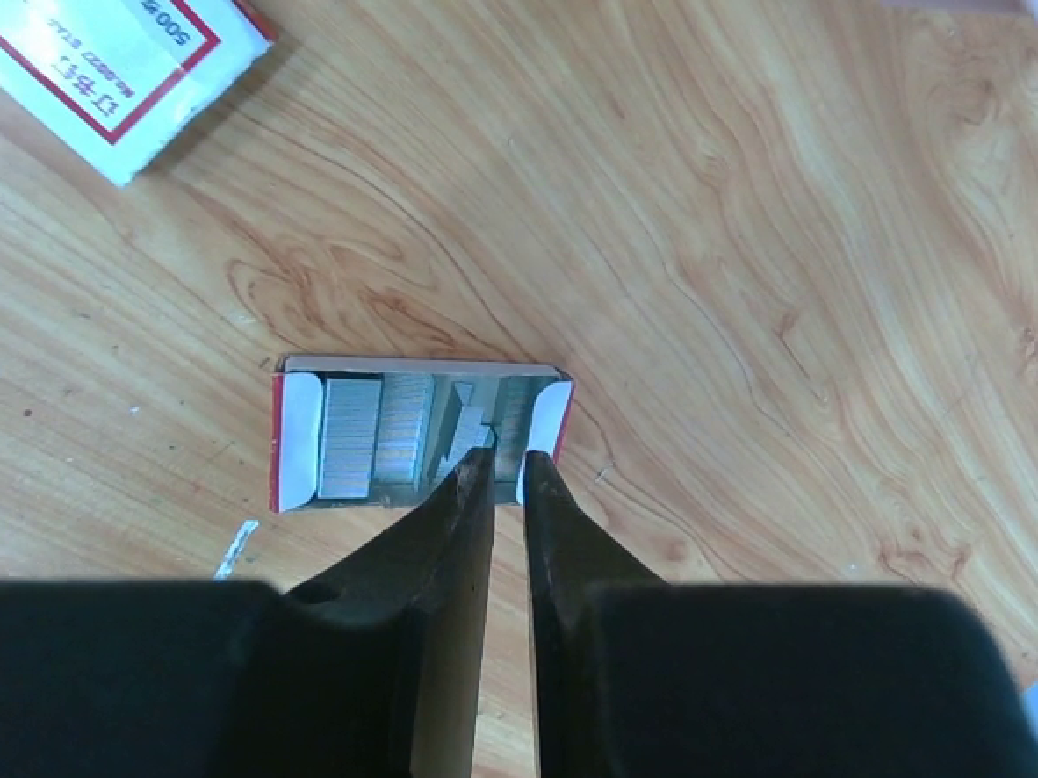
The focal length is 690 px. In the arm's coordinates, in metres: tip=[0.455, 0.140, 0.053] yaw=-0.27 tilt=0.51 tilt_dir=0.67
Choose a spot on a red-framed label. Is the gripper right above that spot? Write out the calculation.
Red-framed label: pixel (111, 46)
Going straight down, the gripper lands at: (487, 425)
Offset right in the picture ≈ -0.061 m
Offset up in the picture ≈ 0.083 m
Picture right, in the arm's axes = (cos(yaw), sin(yaw)) = (cos(-0.27), sin(-0.27)) = (0.964, -0.267)
Picture up, in the arm's axes = (-sin(yaw), cos(yaw)) = (0.267, 0.964)
Move = offset right × picture right + offset up × picture up = -0.061 × (0.964, -0.267) + 0.083 × (0.267, 0.964) = (-0.037, 0.096) m
Target = tip + move = (0.455, 0.140) + (-0.037, 0.096) = (0.418, 0.236) m
Length of the move = √((-0.037)² + 0.096²) = 0.103 m
Lined up (within 0.02 m)? 0.103 ≥ 0.02, so no
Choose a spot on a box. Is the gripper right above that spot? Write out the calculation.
Box: pixel (369, 431)
Going straight down, the gripper lands at: (487, 425)
Offset right in the picture ≈ -0.027 m
Offset up in the picture ≈ 0.004 m
Picture right, in the arm's axes = (cos(yaw), sin(yaw)) = (cos(-0.27), sin(-0.27)) = (0.964, -0.267)
Picture up, in the arm's axes = (-sin(yaw), cos(yaw)) = (0.267, 0.964)
Move = offset right × picture right + offset up × picture up = -0.027 × (0.964, -0.267) + 0.004 × (0.267, 0.964) = (-0.025, 0.011) m
Target = tip + move = (0.455, 0.140) + (-0.025, 0.011) = (0.430, 0.151) m
Length of the move = √((-0.025)² + 0.011²) = 0.027 m
Lined up (within 0.02 m)? 0.027 ≥ 0.02, so no
